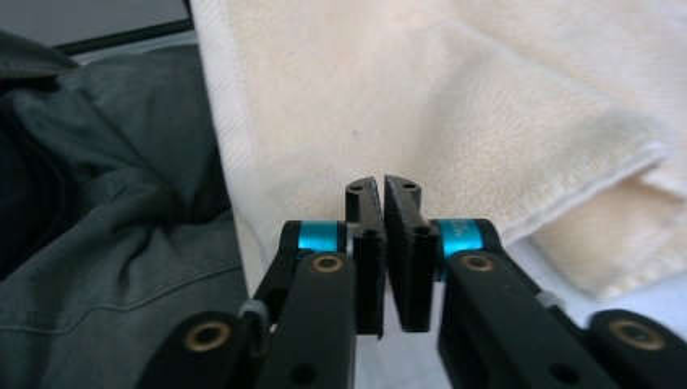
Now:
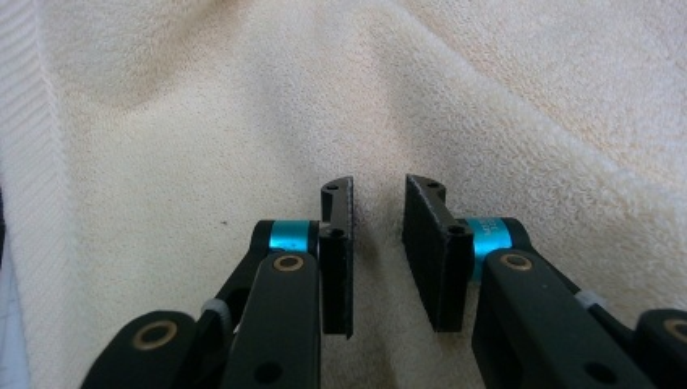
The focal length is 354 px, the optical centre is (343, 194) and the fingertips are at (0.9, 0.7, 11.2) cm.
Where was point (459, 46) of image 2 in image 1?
[510, 46]
